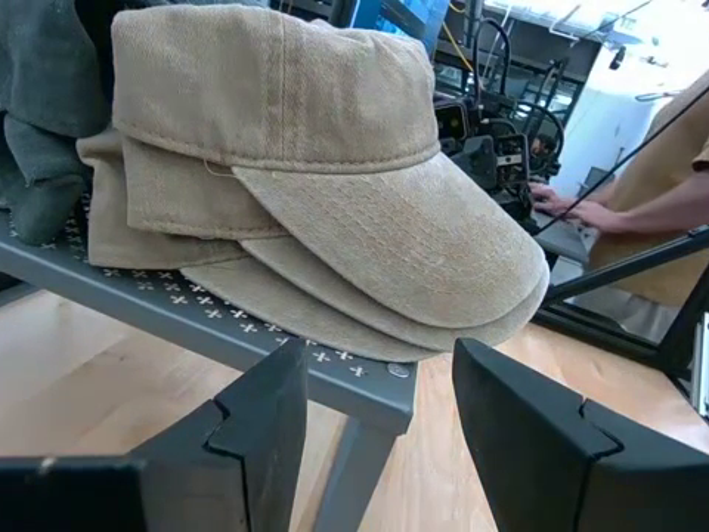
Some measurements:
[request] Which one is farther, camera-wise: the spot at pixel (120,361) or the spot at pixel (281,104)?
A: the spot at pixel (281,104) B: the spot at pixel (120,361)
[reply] B
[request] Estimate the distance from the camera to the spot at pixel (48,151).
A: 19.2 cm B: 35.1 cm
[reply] A
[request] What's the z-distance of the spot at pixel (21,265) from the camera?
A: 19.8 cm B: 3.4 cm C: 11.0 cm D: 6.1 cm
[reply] A
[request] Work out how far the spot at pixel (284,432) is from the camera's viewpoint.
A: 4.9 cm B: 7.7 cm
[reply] B
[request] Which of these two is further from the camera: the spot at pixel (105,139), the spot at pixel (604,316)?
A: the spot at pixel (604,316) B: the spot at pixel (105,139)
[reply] A
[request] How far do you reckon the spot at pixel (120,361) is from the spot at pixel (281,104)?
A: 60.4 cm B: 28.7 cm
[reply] B
